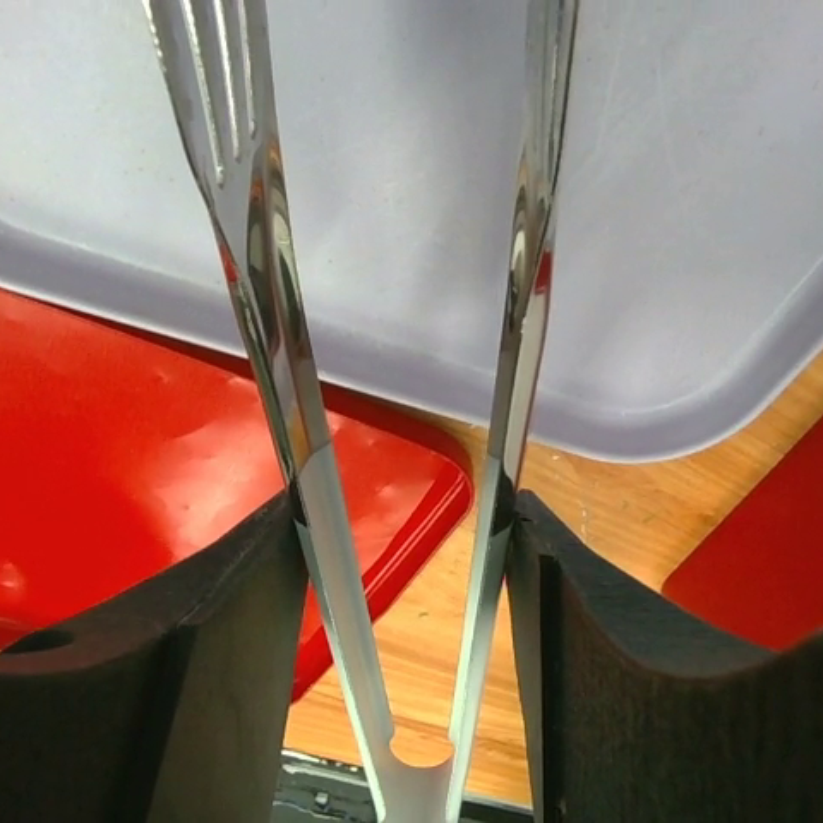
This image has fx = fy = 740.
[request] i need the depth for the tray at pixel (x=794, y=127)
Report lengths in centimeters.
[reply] 15 centimeters
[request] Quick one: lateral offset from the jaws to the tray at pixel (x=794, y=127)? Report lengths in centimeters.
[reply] right 8 centimeters
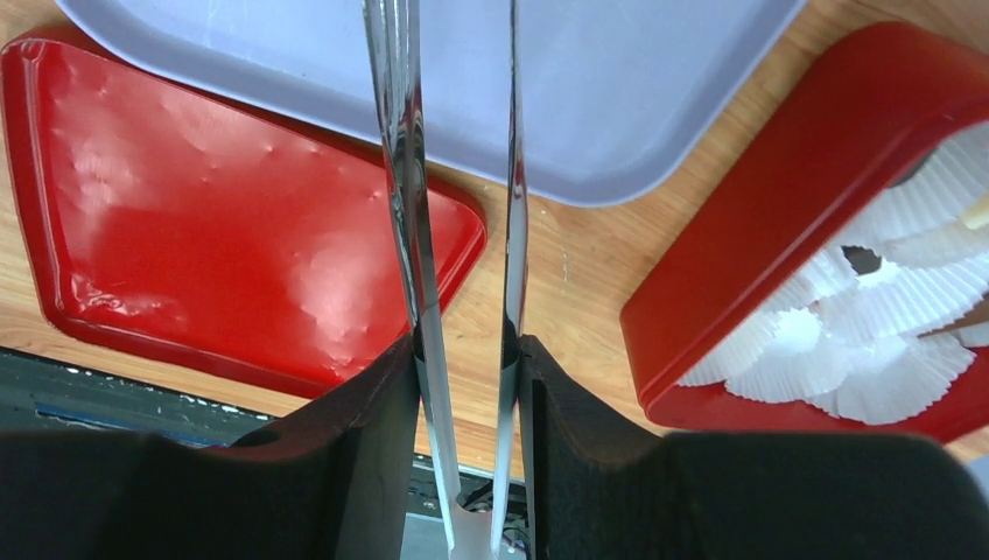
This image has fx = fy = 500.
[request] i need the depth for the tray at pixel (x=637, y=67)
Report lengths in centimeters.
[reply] 18 centimeters
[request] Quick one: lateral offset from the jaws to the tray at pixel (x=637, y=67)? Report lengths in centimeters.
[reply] right 6 centimeters
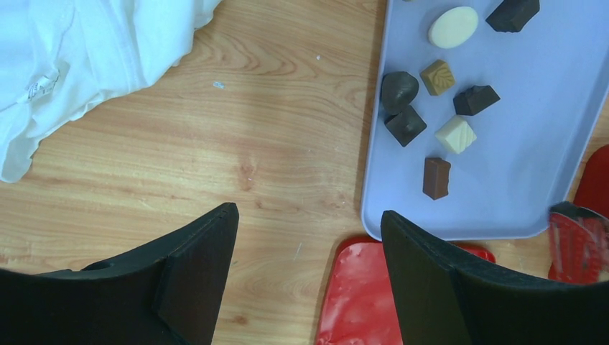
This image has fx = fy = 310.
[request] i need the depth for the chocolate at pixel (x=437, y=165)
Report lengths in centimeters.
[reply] 28 centimeters
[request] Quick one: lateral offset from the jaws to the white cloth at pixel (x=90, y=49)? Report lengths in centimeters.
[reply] left 13 centimeters
